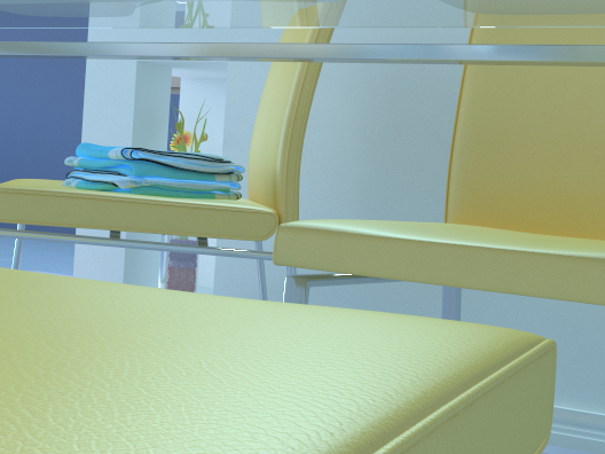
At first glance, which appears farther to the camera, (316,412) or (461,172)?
(461,172)

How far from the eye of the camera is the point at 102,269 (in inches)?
82.8

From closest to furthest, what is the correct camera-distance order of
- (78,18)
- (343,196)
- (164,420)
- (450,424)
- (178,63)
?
(164,420) → (450,424) → (78,18) → (343,196) → (178,63)

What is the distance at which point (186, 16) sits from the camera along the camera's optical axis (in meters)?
1.04

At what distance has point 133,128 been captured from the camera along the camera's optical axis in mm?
2066

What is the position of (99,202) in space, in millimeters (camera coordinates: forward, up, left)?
(1277, 31, 256)

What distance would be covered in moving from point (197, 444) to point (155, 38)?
190 centimetres

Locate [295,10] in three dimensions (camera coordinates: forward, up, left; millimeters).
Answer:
(954, 205, 7)

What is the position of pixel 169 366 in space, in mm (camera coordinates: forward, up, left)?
(263, -36, 34)

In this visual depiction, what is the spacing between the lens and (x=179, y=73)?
2320 mm

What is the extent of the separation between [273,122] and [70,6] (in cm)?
55

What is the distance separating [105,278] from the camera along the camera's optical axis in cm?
210

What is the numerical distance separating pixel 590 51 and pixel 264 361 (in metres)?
0.68

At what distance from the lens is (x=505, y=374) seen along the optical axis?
30cm

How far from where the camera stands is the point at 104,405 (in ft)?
0.73

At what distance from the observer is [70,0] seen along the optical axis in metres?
0.98

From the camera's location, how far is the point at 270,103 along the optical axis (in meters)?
1.58

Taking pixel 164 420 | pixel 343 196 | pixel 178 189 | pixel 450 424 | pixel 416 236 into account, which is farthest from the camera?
pixel 343 196

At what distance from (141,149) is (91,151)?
0.35ft

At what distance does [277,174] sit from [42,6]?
412 mm

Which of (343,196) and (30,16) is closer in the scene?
(30,16)

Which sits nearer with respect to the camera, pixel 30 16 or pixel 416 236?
pixel 416 236

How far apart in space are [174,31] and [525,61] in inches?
48.1
